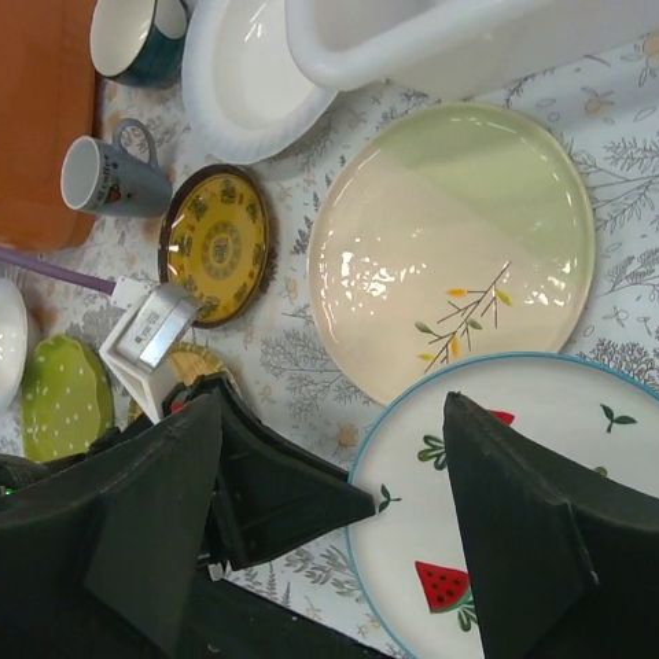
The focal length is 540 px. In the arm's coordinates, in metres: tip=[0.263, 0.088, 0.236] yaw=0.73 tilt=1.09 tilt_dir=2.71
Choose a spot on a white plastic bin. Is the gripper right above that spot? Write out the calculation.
White plastic bin: pixel (448, 48)
Where the gripper would land: (529, 392)
Error right in the picture ≈ -0.010 m
Error up in the picture ≈ 0.158 m
Picture right, in the arm's axes = (cos(yaw), sin(yaw)) = (cos(0.73), sin(0.73)) = (0.745, 0.667)
Picture up, in the arm's axes = (-sin(yaw), cos(yaw)) = (-0.667, 0.745)
Move = error right × picture right + error up × picture up = -0.010 × (0.745, 0.667) + 0.158 × (-0.667, 0.745) = (-0.113, 0.111) m
Target = tip + move = (0.263, 0.088) + (-0.113, 0.111) = (0.150, 0.199) m
Distance to move = √((-0.113)² + 0.111²) = 0.158 m
Lined up (within 0.02 m)? 0.158 ≥ 0.02, so no
